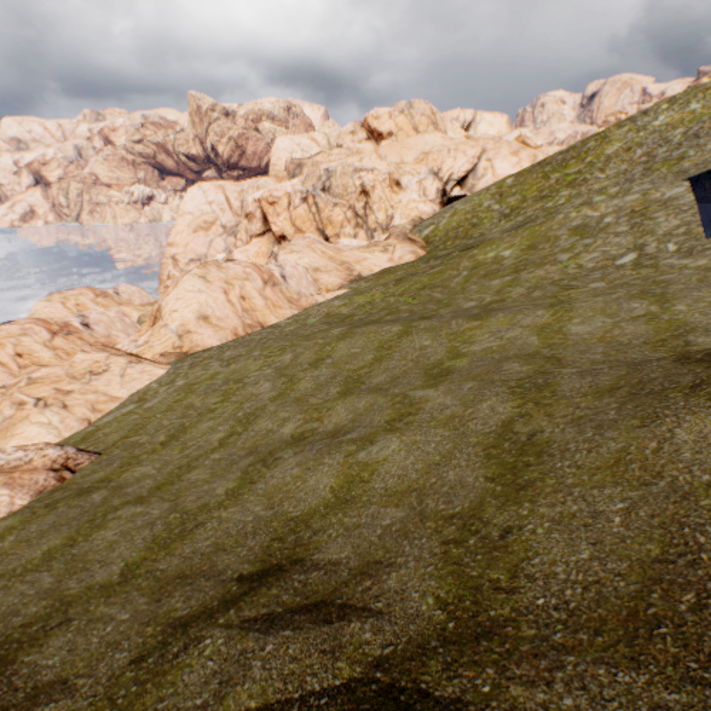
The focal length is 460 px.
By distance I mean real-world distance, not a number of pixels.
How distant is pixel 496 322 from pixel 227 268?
980 inches

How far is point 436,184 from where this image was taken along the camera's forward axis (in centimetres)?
7503

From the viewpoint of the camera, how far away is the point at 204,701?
4.10m

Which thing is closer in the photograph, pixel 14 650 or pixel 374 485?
pixel 14 650

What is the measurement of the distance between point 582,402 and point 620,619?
5600 millimetres

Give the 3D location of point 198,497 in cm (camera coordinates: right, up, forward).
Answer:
(-397, -360, 1117)

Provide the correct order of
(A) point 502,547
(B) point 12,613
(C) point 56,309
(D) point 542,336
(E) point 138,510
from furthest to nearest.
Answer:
(C) point 56,309, (D) point 542,336, (E) point 138,510, (B) point 12,613, (A) point 502,547

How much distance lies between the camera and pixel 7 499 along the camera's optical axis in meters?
13.7

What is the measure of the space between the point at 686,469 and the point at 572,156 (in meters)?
64.3

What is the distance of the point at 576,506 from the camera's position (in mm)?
6225

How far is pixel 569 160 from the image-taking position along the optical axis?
59509mm

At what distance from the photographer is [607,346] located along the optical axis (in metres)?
13.8

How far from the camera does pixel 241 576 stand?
6913 mm

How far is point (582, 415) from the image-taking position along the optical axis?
868 centimetres

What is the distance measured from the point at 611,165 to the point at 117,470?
190ft

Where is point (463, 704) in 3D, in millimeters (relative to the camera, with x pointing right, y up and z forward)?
(867, -2833, 3714)

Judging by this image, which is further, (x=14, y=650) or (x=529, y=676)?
(x=14, y=650)

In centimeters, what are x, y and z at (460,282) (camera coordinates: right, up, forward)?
(688, 477, 3083)

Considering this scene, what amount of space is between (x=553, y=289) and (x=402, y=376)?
11.7m

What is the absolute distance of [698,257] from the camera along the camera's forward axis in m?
21.2

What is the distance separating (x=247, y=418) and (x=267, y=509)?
24.3 ft

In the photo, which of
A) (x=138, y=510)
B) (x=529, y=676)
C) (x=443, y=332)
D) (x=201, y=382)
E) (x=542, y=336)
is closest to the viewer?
(x=529, y=676)
